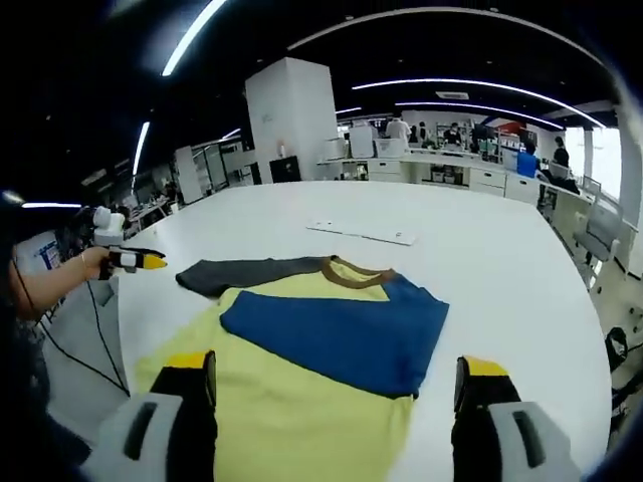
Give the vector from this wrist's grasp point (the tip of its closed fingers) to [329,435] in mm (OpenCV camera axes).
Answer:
(-14, 112, 22)

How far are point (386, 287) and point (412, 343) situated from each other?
0.376 feet

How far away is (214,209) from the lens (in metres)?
1.08

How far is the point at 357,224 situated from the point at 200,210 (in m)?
1.12

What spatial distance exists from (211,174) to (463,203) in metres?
6.28

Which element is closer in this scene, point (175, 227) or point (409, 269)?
point (409, 269)

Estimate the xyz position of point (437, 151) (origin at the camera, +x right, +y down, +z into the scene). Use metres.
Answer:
(2.248, -2.289, 3.707)

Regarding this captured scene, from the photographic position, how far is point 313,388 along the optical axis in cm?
19.8

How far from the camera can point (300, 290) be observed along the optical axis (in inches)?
13.60

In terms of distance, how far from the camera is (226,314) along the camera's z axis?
0.992ft

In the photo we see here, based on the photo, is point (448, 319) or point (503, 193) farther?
point (503, 193)

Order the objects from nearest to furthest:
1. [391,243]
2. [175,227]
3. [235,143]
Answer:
[391,243], [175,227], [235,143]

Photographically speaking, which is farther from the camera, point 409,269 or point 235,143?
point 235,143

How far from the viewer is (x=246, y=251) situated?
513 millimetres

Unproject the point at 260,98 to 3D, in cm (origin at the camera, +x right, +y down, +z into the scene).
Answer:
(-101.8, -228.2, 227.4)

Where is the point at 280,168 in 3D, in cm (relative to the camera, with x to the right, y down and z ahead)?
(-66.4, -117.2, 252.6)

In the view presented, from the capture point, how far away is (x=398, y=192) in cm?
82.8

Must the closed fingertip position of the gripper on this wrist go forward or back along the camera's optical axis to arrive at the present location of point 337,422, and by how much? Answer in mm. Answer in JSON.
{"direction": "forward", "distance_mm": 34}

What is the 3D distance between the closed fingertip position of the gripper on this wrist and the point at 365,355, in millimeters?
118

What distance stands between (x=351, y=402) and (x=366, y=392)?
19 millimetres

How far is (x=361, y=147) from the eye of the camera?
2155mm

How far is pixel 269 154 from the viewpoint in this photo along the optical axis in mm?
2648

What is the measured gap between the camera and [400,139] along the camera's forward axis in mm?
1989

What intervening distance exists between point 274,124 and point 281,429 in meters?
3.08

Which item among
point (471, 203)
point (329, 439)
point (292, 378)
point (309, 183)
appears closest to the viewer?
point (329, 439)

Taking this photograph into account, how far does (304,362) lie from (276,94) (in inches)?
121.41

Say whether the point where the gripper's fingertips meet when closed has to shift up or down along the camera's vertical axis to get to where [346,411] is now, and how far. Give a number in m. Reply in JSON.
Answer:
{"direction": "down", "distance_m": 0.097}
